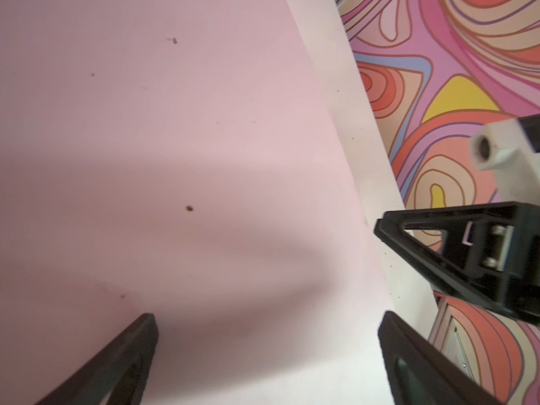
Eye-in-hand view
Seen from the camera, pixel (x=426, y=83) lies at a depth of 480 mm.
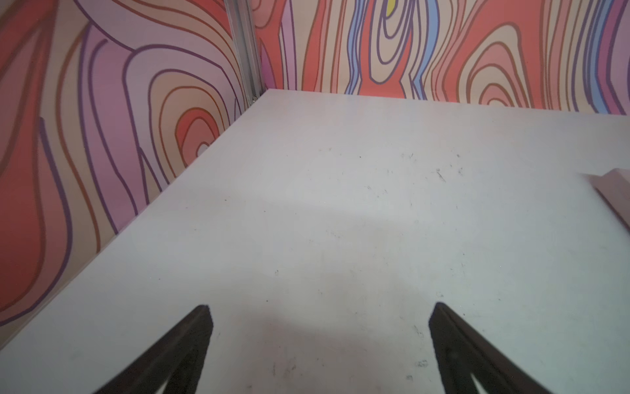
Seen from the camera, pixel (x=189, y=341) lies at a depth of 80 mm.
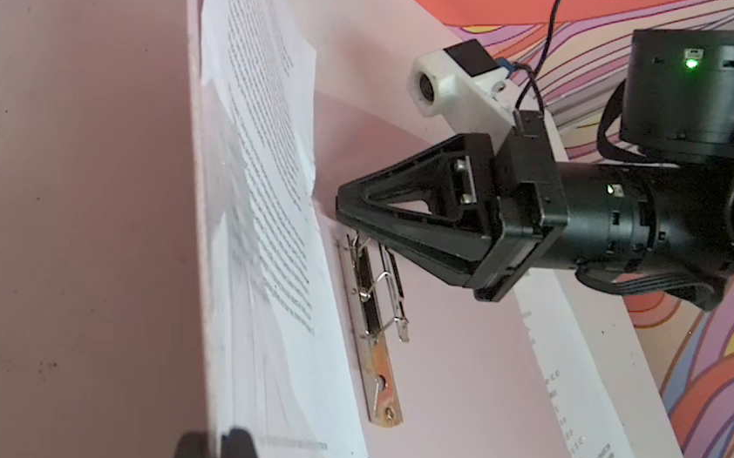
Seen from the camera, pixel (x=541, y=29) lies at a depth of 818 mm.
